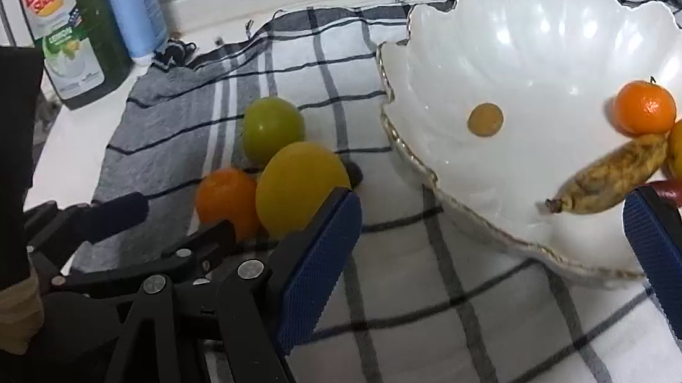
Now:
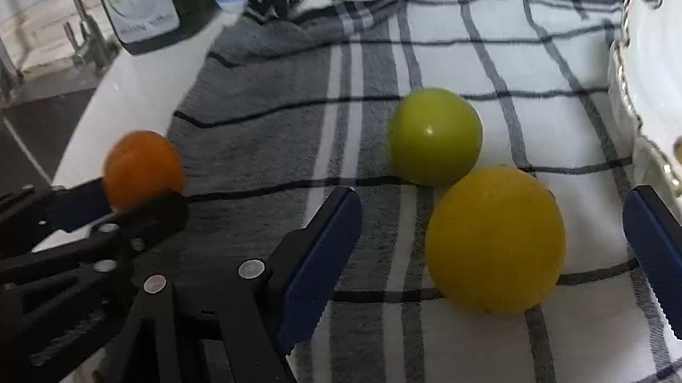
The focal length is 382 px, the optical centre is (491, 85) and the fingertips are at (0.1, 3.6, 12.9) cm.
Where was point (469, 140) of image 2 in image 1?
[292, 133]
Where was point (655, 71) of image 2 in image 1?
[452, 63]
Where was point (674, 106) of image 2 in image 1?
[475, 88]
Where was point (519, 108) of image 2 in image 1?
[347, 108]
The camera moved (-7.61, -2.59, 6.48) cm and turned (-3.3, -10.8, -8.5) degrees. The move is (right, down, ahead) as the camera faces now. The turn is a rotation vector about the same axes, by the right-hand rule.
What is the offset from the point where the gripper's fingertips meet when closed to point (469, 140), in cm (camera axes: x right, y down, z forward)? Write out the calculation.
Match in image 1: (292, 133)
Lens distortion: too large to triangulate
Depth by eye ≈ 17.4 cm
Right of the camera = (x − centre x) × depth ÷ focal length = (469 − 491) × 17.4 ÷ 382 = -1.0 cm
Down from the camera = (y − centre y) × depth ÷ focal length = (140 − 85) × 17.4 ÷ 382 = 2.5 cm
From the fingertips = (right, down, depth) − fingertips = (-1.0, 2.5, 17.4) − (0.1, 3.6, 12.9) = (-1.1, -1.1, 4.5) cm
Would closing now pinch that exact spot? no
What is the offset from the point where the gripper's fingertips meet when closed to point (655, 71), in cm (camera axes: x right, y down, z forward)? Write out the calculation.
Match in image 1: (452, 63)
Lens distortion: too large to triangulate
Depth by eye ≈ 22.7 cm
Right of the camera ≈ 10.4 cm
Down from the camera ≈ -0.9 cm
From the fingertips = (right, down, depth) − fingertips = (10.4, -0.9, 22.7) − (0.1, 3.6, 12.9) = (10.3, -4.5, 9.8) cm
Would closing now pinch that exact spot? no
